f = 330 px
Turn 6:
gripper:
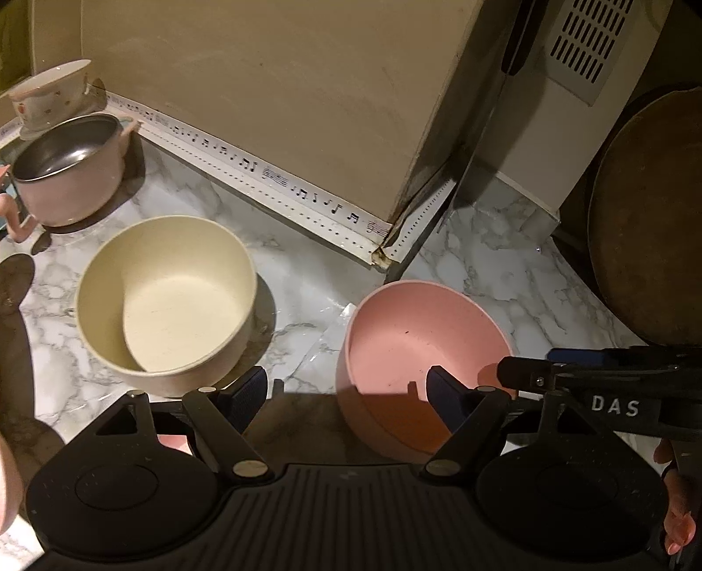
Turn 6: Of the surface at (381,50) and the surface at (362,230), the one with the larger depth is the surface at (362,230).
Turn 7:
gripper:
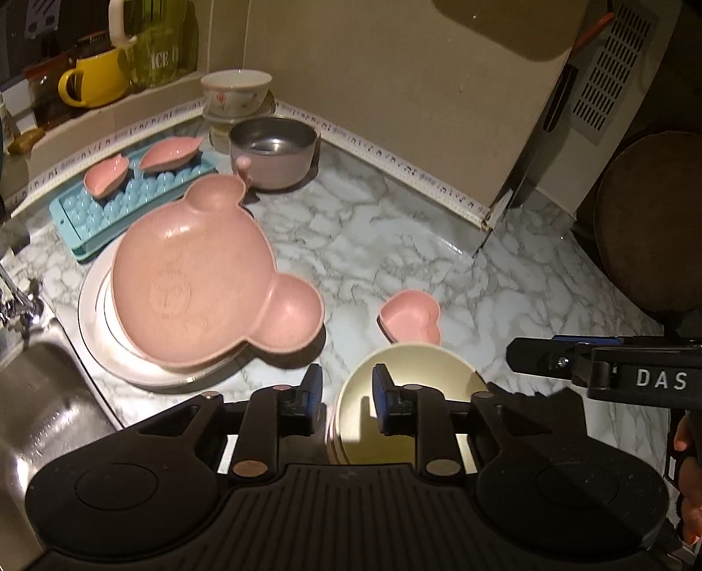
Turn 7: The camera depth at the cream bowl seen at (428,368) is 0.215 m.
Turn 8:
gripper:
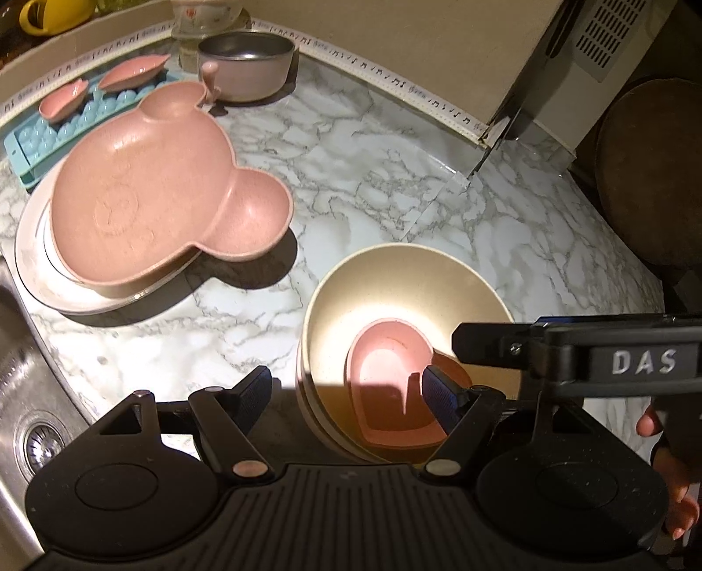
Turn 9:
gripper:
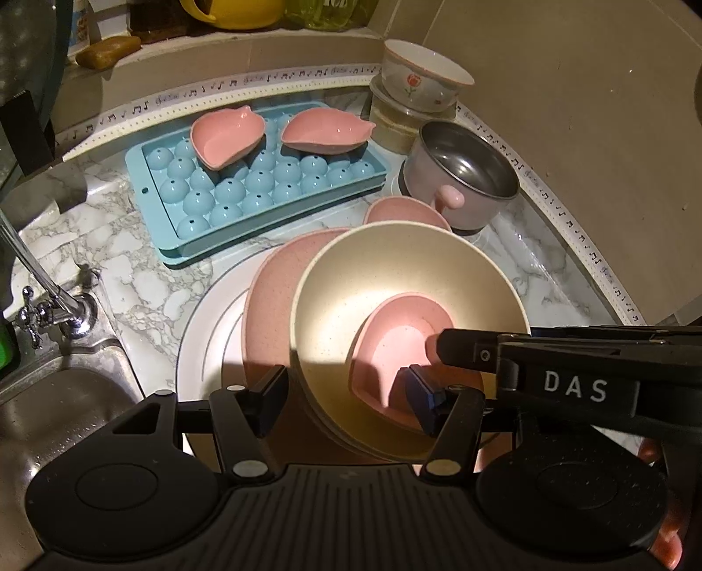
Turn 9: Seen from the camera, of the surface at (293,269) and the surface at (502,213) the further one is the surface at (502,213).
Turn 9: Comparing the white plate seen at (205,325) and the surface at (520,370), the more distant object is the white plate seen at (205,325).
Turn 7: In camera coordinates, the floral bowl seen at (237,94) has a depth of 0.396 m.
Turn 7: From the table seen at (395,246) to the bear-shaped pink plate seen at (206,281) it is 0.239 m.
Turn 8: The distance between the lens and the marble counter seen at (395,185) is 0.341 m.
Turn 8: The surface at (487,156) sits 0.428 m from the camera.
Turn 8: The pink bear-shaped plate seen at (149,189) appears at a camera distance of 0.229 m.
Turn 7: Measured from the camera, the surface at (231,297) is 0.294 m away.
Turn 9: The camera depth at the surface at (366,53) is 0.342 m.
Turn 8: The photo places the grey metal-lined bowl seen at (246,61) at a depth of 0.287 m.
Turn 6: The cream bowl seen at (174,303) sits 0.219 m from the camera.
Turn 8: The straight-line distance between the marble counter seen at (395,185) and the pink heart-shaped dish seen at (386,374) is 0.234 m.
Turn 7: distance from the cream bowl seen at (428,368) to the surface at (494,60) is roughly 0.333 m
